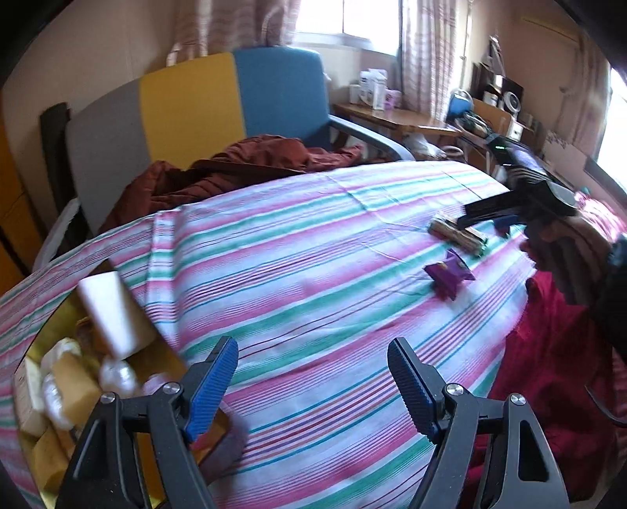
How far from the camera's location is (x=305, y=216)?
372 mm

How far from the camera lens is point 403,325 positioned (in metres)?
0.24

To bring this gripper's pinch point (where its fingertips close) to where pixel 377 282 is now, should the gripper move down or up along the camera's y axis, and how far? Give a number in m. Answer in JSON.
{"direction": "up", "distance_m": 0.025}

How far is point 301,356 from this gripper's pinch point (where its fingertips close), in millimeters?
98

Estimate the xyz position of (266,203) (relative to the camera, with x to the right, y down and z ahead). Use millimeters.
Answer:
(-79, -122, 397)

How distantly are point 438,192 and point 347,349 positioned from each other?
16.45 inches

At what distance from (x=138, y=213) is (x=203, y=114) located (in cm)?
50.8

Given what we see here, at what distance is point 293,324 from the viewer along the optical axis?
24.2 cm

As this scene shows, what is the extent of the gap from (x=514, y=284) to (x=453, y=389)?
33.7 centimetres

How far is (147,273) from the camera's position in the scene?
0.933 ft

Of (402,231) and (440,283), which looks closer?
(440,283)

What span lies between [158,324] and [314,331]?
0.18m

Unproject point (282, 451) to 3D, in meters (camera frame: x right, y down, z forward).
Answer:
(-0.024, 0.143, 0.155)

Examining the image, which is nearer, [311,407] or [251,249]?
[311,407]

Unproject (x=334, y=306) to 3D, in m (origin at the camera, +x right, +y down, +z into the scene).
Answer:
(0.024, 0.035, 0.259)

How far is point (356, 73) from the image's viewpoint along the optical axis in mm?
1017

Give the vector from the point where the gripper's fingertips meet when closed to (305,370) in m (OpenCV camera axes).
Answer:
(-0.006, 0.053, 0.077)

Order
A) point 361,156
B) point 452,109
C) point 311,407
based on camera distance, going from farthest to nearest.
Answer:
point 452,109
point 361,156
point 311,407

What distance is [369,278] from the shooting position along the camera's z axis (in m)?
0.29

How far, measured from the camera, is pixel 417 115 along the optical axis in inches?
42.09

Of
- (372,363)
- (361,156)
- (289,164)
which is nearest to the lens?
(372,363)

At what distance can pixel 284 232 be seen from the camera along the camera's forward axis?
34.4 cm

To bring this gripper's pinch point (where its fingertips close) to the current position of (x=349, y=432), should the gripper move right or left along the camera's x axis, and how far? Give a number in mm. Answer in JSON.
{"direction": "right", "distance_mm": 31}

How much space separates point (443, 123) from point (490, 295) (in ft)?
4.10

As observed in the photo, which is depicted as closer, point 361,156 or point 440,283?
point 440,283

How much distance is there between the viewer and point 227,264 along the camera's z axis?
0.976 ft

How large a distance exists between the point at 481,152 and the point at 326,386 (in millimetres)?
2099
